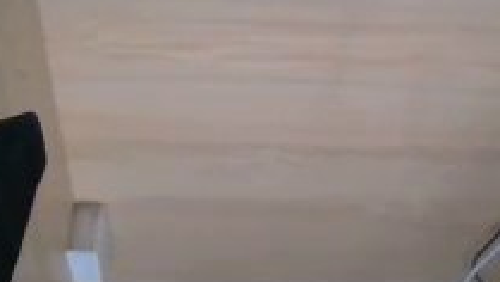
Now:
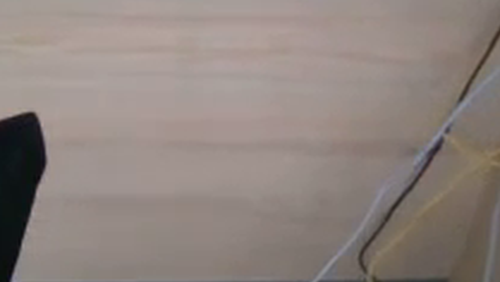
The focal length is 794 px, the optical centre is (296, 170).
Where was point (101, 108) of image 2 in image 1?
[245, 115]
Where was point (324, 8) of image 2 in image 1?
[483, 19]
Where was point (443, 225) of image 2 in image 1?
out of view
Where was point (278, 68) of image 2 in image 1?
[427, 77]
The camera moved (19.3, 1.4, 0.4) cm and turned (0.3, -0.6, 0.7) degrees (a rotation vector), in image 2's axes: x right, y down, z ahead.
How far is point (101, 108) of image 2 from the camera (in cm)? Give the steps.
Same point in image 1: (245, 115)
Lens distortion: small
Corrected for the turn = (245, 115) rotated by (-0.3, 0.6, -0.7) degrees = (253, 120)
Disparity in x = 253 − 101 = 152 px
Pixels from centre = 253 − 296 = -43 px
Depth = (focal length × move right − pixels from centre × move ahead) ÷ disparity = (794 × 19.3 − (-43) × 0.4) ÷ 152 = (15324.2 − (-17.2)) ÷ 152 = 15341.4 ÷ 152 = 100.9 cm
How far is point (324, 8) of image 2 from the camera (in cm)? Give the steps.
Same point in image 1: (483, 19)
Lens distortion: small
Corrected for the turn = (483, 19) rotated by (-0.3, 0.6, -0.7) degrees = (490, 21)
Disparity in x = 490 − 324 = 166 px
Pixels from centre = 490 − 296 = 194 px
Depth = (focal length × move right − pixels from centre × move ahead) ÷ disparity = (794 × 19.3 − 194 × 0.4) ÷ 166 = (15324.2 − 77.6) ÷ 166 = 15246.6 ÷ 166 = 91.8 cm
